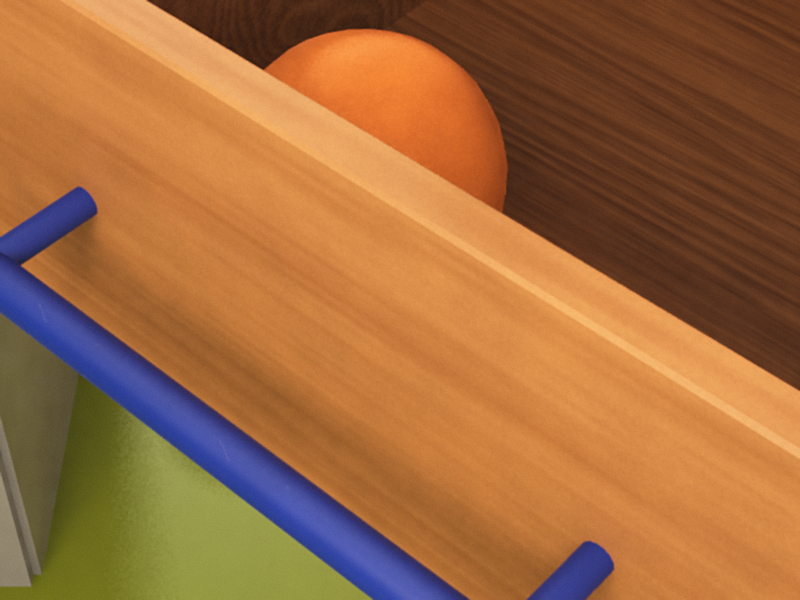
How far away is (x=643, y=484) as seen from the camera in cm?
29.6

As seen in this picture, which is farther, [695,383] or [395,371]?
[395,371]

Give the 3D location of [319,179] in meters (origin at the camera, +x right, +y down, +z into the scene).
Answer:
(-0.015, -0.023, 0.314)

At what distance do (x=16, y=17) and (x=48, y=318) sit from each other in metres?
0.066

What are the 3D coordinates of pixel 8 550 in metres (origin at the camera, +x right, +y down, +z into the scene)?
(-0.165, 0.106, 0.703)

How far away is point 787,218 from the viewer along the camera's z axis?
471 mm

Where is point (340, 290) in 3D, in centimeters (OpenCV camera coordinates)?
(-1.2, -0.2, 33.1)

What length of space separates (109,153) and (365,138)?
0.258 feet

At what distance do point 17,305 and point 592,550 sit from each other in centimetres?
13.5

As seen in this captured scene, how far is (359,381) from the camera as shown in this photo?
34.6 centimetres

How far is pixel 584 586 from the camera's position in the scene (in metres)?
0.313

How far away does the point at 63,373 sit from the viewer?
76.9 centimetres

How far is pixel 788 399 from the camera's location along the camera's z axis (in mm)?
270

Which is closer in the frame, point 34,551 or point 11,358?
point 11,358

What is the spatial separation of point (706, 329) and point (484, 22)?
144 millimetres

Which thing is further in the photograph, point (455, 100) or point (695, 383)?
point (455, 100)

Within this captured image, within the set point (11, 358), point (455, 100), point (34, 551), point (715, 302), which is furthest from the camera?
point (34, 551)

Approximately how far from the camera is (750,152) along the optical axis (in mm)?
490

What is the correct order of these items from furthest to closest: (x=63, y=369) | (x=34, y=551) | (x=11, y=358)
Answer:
1. (x=63, y=369)
2. (x=34, y=551)
3. (x=11, y=358)

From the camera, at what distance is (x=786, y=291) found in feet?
1.481

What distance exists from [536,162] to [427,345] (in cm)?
17.7

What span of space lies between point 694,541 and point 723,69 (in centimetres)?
25.5

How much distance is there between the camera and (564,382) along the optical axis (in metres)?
0.295
